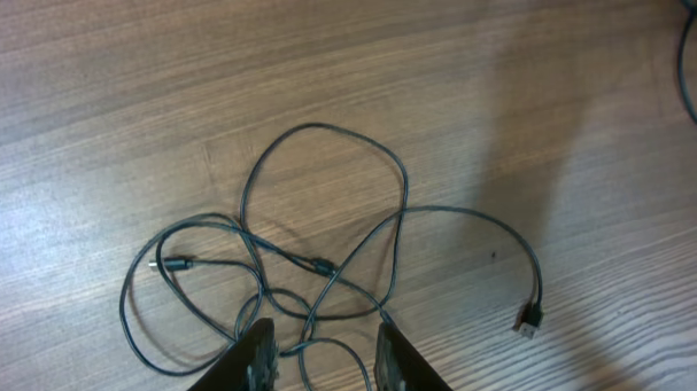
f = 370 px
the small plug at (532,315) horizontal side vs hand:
right
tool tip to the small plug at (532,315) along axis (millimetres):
205
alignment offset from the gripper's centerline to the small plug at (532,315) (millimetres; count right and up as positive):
196, -180
